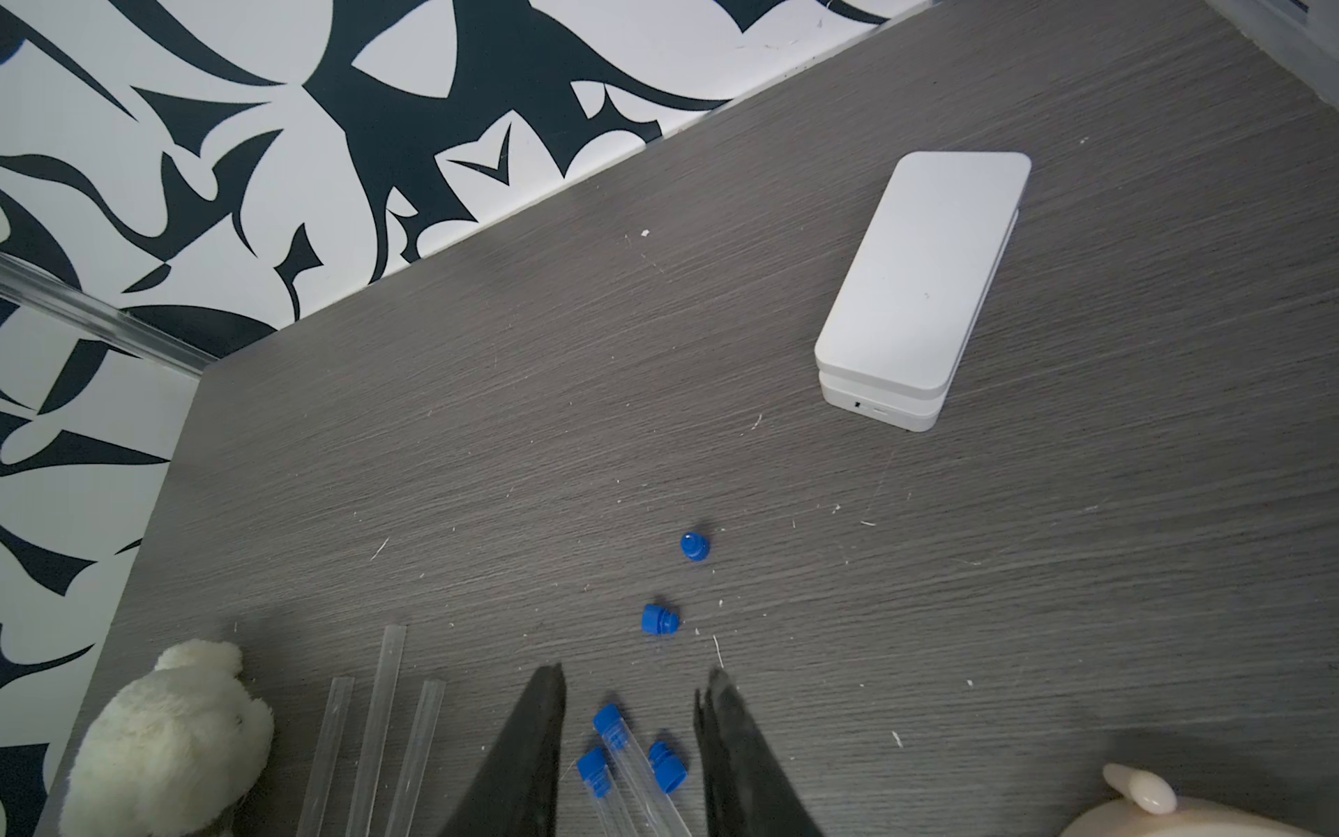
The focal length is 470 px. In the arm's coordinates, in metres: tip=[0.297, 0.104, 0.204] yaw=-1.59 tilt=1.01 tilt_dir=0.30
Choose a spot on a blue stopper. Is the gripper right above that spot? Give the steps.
Blue stopper: pixel (667, 765)
Spot straight below the gripper: (810, 685)
Offset right in the picture ≈ -0.079 m
Offset up in the picture ≈ -0.038 m
Picture right, in the arm's axes = (cos(yaw), sin(yaw)) = (cos(-1.59), sin(-1.59)) = (-0.019, -1.000)
Picture up, in the arm's axes = (-sin(yaw), cos(yaw)) = (1.000, -0.019)
Move = offset right × picture right + offset up × picture up = -0.079 × (-0.019, -1.000) + (-0.038) × (1.000, -0.019) = (-0.036, 0.080) m
Target = tip + move = (0.297, 0.104) + (-0.036, 0.080) = (0.261, 0.184) m
Distance to move = √((-0.036)² + 0.080²) = 0.088 m
Lined up (within 0.02 m)? 0.088 ≥ 0.02, so no
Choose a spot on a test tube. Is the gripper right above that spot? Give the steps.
Test tube: pixel (657, 809)
Spot straight below the gripper: (810, 685)
Offset right in the picture ≈ -0.090 m
Offset up in the picture ≈ -0.059 m
Picture right, in the arm's axes = (cos(yaw), sin(yaw)) = (cos(-1.59), sin(-1.59)) = (-0.019, -1.000)
Picture up, in the arm's axes = (-sin(yaw), cos(yaw)) = (1.000, -0.019)
Move = offset right × picture right + offset up × picture up = -0.090 × (-0.019, -1.000) + (-0.059) × (1.000, -0.019) = (-0.057, 0.091) m
Target = tip + move = (0.297, 0.104) + (-0.057, 0.091) = (0.240, 0.195) m
Distance to move = √((-0.057)² + 0.091²) = 0.107 m
Lined up (within 0.02 m)? 0.107 ≥ 0.02, so no
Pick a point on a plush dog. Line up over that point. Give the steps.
Plush dog: pixel (174, 751)
Spot straight below the gripper: (810, 685)
Offset right in the picture ≈ -0.394 m
Offset up in the picture ≈ -0.043 m
Picture right, in the arm's axes = (cos(yaw), sin(yaw)) = (cos(-1.59), sin(-1.59)) = (-0.019, -1.000)
Picture up, in the arm's axes = (-sin(yaw), cos(yaw)) = (1.000, -0.019)
Move = offset right × picture right + offset up × picture up = -0.394 × (-0.019, -1.000) + (-0.043) × (1.000, -0.019) = (-0.036, 0.395) m
Target = tip + move = (0.297, 0.104) + (-0.036, 0.395) = (0.261, 0.499) m
Distance to move = √((-0.036)² + 0.395²) = 0.397 m
Lined up already (within 0.02 m)? 0.397 ≥ 0.02, so no
